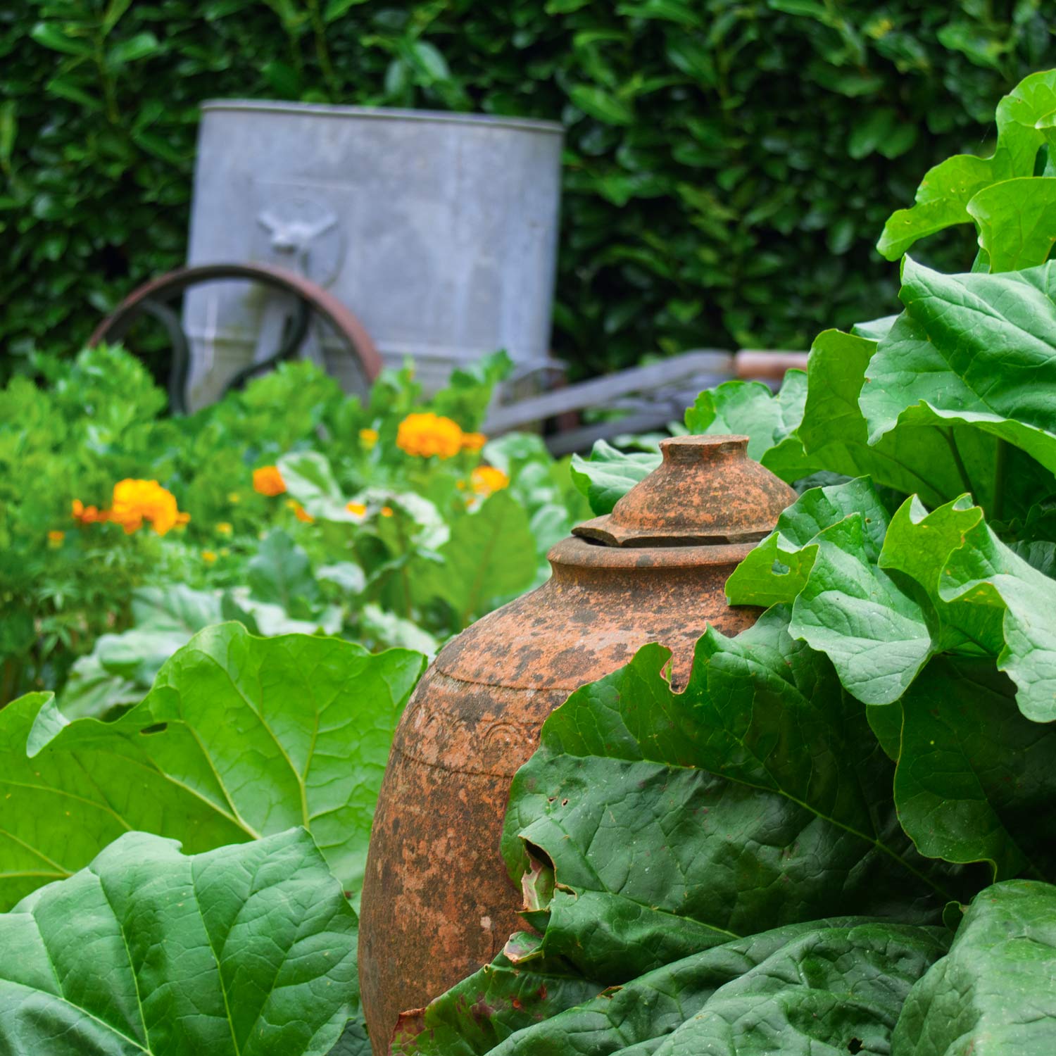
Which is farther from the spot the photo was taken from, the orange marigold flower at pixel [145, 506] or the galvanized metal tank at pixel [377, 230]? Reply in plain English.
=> That's the galvanized metal tank.
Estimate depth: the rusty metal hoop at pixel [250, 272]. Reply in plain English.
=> Around 10.6 ft.
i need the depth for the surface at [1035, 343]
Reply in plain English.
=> The camera is 3.8 ft from the surface at [1035, 343].
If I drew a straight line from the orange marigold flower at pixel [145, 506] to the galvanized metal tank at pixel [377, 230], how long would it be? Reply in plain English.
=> Close to 4.2 ft.
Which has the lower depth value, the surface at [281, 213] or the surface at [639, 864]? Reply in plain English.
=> I'd say the surface at [639, 864].
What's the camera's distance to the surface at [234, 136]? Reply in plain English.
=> The depth is 11.1 ft.
